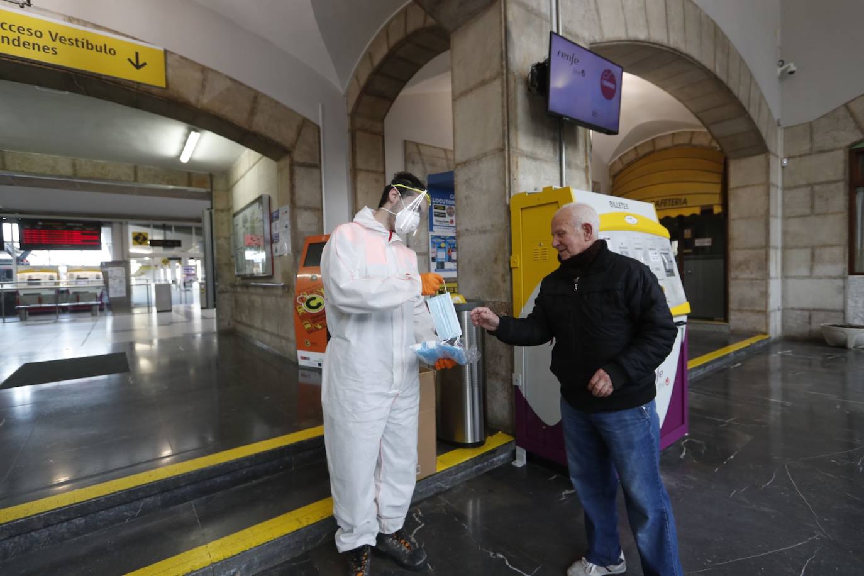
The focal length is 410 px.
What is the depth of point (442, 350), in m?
1.812
